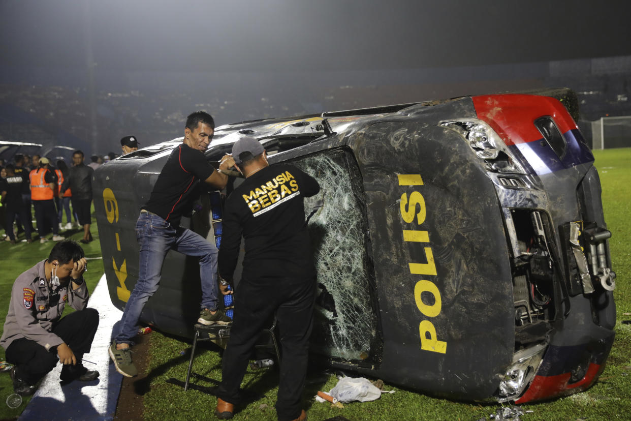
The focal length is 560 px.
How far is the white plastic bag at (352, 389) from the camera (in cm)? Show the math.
Opposite edges: (329, 392), (381, 392)
True size ≈ 30.4 cm
Size in the image = 381 - 329 = 52 px
Depth = focal length · true size / size in the image = 560 · 30.4 / 52 = 327.4 cm
